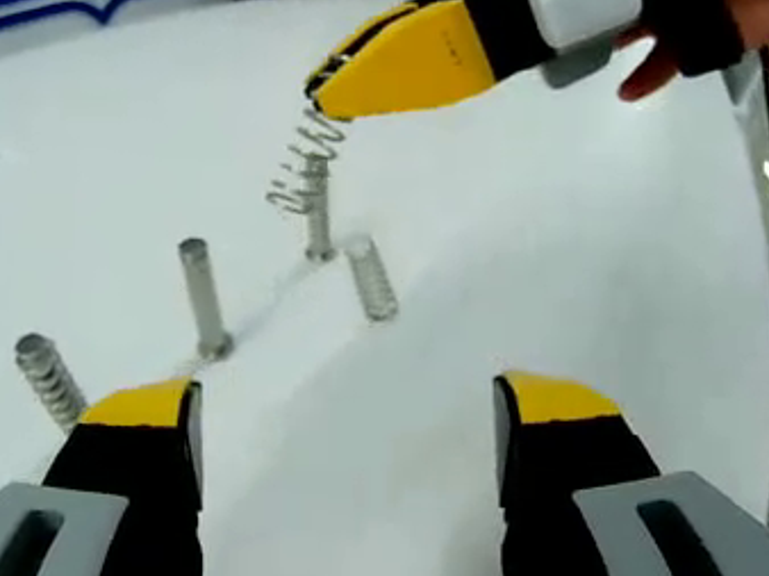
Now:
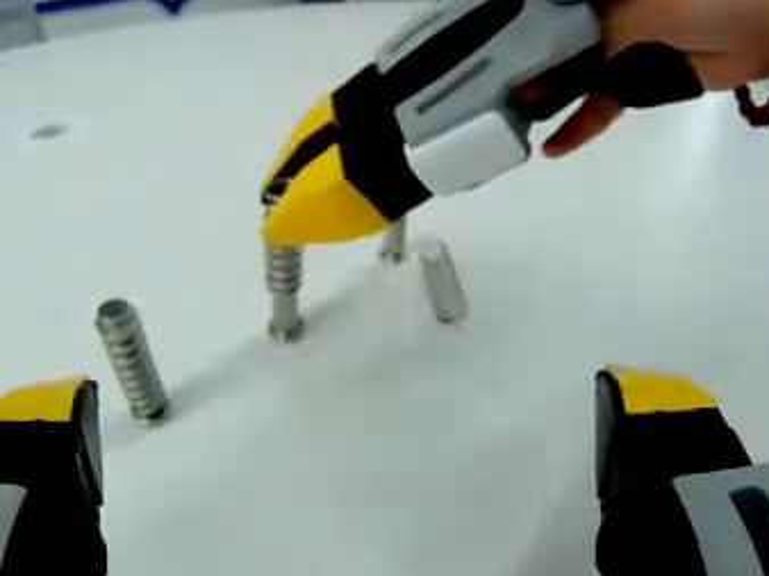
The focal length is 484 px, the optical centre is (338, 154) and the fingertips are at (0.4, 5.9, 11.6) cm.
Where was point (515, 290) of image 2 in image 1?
[449, 277]
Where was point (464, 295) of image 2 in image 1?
[393, 291]
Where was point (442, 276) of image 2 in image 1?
[370, 273]
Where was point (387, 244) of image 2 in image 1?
[313, 243]
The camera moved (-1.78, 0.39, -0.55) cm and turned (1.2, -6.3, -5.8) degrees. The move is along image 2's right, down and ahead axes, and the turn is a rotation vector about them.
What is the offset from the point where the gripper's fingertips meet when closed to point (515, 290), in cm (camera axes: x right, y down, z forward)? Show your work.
In image 1: (449, 277)
Lens distortion: too large to triangulate
Depth by eye ≈ 24.2 cm
Right of the camera ≈ 9.5 cm
Down from the camera ≈ 7.3 cm
Offset = (right, down, depth) − fingertips = (9.5, 7.3, 24.2) − (0.4, 5.9, 11.6) = (9.1, 1.4, 12.6) cm
Between the fingers? no
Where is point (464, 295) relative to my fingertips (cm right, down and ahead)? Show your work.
In image 1: (393, 291)
Lens distortion: too large to triangulate
Depth by eye ≈ 23.6 cm
Right of the camera ≈ 6.5 cm
Down from the camera ≈ 7.3 cm
Offset = (right, down, depth) − fingertips = (6.5, 7.3, 23.6) − (0.4, 5.9, 11.6) = (6.1, 1.4, 12.0) cm
Between the fingers? no
